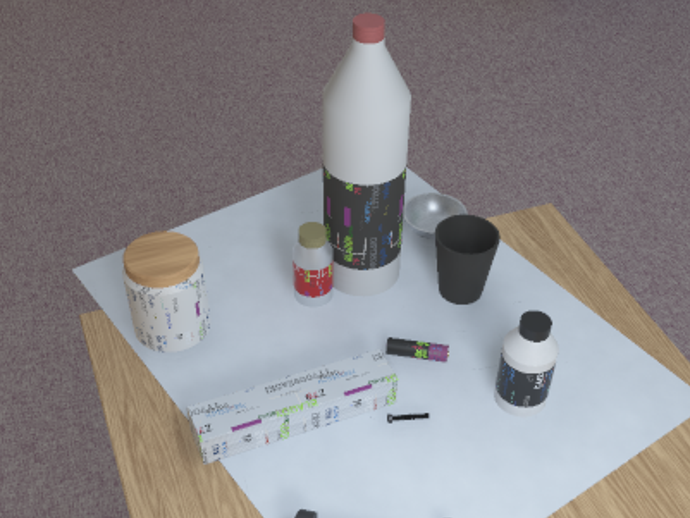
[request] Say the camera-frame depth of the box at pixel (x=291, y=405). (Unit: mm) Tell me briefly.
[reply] Estimated at 879 mm.
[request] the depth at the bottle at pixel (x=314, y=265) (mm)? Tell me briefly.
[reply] It's 995 mm away.
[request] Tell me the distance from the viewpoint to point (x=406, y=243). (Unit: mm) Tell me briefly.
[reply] Close to 1120 mm.
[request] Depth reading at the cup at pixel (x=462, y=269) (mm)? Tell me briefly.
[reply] Close to 995 mm.
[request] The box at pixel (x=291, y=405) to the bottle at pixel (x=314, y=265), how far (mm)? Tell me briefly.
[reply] Just about 176 mm.
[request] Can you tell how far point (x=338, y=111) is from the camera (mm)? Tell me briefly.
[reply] 904 mm from the camera.
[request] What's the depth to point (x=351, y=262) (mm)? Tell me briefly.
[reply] About 1017 mm.
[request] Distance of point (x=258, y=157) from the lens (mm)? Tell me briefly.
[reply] Estimated at 2821 mm.
